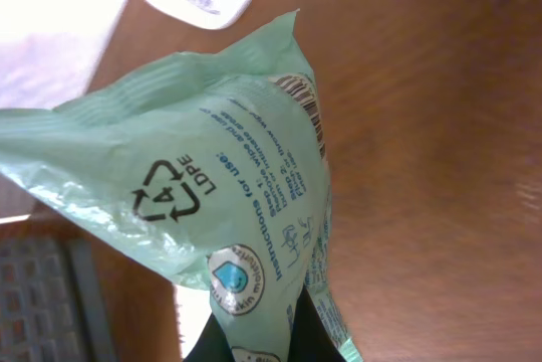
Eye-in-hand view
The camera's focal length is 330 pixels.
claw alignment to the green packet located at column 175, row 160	left: 2 centimetres, up: 5 centimetres
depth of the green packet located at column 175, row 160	6 centimetres
